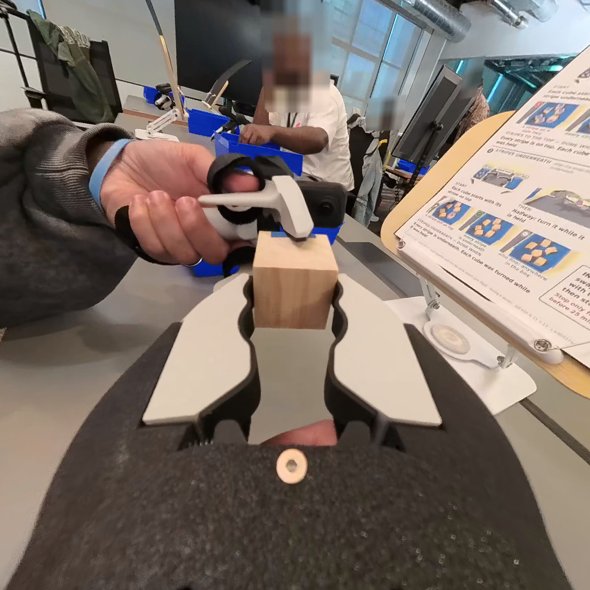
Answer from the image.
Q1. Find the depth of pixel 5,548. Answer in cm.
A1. 15.2 cm or so.

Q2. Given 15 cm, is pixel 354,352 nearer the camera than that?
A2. yes

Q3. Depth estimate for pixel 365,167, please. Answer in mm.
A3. Approximately 1399 mm.

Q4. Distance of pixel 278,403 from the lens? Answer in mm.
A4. About 267 mm.

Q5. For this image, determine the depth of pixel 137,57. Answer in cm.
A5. 352.1 cm or so.

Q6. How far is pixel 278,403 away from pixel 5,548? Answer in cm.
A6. Roughly 20.1 cm in a straight line.

